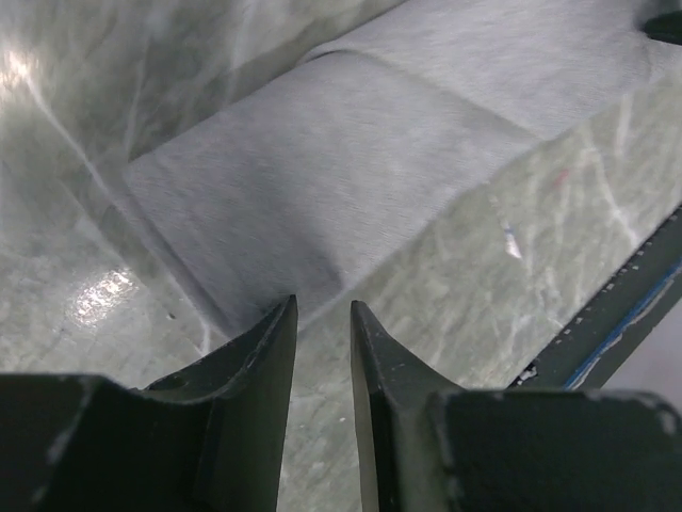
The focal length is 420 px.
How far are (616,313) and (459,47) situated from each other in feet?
0.992

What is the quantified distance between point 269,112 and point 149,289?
0.270ft

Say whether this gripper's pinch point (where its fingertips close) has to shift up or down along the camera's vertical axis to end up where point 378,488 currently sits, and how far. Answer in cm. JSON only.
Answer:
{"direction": "down", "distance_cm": 2.1}

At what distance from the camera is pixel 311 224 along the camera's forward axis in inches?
6.61

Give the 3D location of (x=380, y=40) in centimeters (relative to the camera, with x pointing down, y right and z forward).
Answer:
(-8.1, 1.5, 15.4)

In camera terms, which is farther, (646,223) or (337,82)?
(646,223)

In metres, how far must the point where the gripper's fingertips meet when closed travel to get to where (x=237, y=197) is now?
0.052

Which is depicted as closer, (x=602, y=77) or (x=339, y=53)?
(x=339, y=53)

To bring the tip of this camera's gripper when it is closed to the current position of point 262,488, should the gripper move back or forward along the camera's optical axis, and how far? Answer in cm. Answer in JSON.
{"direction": "back", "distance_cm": 5.7}

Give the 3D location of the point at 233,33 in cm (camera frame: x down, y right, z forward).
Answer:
(-7.7, -3.6, 14.2)

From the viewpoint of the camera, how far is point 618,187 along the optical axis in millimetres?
289

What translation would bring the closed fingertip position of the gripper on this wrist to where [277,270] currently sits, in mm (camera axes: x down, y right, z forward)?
(-13, -19, 21)

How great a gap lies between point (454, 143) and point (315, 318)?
0.342 feet

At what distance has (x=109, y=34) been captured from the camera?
126 mm

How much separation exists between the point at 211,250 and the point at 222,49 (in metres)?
0.071

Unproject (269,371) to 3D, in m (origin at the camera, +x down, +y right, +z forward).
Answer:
(0.026, -0.016, 0.096)

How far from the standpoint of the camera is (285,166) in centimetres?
15.7

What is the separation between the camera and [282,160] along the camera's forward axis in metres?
0.156

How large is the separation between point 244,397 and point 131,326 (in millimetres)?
113

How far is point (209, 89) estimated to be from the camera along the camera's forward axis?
145mm

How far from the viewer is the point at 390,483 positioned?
0.198ft

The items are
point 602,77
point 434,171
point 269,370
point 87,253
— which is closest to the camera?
point 269,370

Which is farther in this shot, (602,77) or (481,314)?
(481,314)

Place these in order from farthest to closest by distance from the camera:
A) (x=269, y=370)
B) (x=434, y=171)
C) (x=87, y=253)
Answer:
(x=434, y=171)
(x=87, y=253)
(x=269, y=370)

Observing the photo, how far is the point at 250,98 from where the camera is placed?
0.150 m

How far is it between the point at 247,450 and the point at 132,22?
0.129 metres

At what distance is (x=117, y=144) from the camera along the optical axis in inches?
5.47
